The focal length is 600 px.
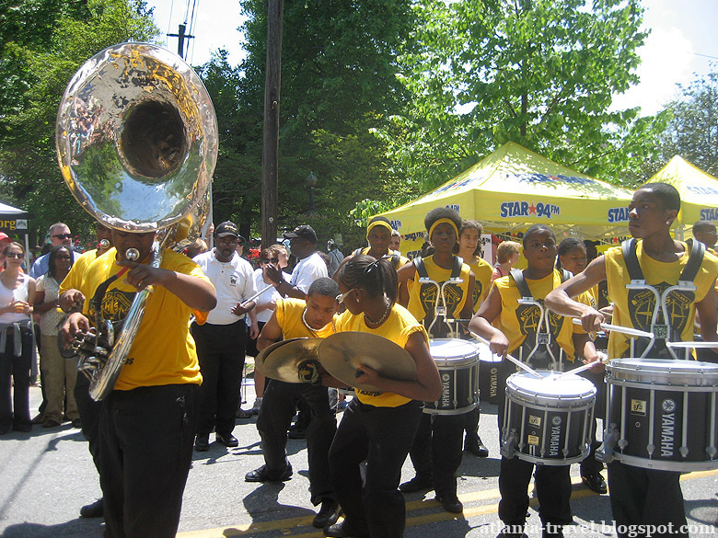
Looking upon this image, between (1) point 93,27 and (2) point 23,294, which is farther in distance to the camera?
(1) point 93,27

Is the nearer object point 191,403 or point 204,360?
point 191,403

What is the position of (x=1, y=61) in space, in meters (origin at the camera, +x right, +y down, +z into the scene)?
(-13.59, -7.91, 22.77)

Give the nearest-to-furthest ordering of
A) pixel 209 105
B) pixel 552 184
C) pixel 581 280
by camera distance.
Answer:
1. pixel 209 105
2. pixel 581 280
3. pixel 552 184

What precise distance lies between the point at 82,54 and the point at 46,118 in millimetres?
2340

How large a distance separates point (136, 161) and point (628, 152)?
12.8m

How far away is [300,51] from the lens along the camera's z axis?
23119 millimetres

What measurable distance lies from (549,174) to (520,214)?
1481 millimetres

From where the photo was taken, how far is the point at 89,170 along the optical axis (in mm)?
2707

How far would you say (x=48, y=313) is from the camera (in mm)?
6400

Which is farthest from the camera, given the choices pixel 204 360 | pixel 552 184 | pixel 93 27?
pixel 93 27

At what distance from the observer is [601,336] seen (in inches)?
234

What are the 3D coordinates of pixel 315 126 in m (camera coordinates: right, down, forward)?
(-1.71, -5.58, 23.38)

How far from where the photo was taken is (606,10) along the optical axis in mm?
12634

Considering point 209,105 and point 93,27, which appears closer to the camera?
point 209,105

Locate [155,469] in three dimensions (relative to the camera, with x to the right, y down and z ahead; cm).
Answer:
(-92, 91, 271)

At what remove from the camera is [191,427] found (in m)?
2.92

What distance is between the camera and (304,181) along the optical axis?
23903mm

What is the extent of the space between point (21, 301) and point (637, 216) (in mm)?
5875

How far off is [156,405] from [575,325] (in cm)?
295

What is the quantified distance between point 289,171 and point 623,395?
69.7ft

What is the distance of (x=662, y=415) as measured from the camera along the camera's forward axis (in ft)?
8.93

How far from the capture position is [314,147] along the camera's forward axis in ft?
74.9
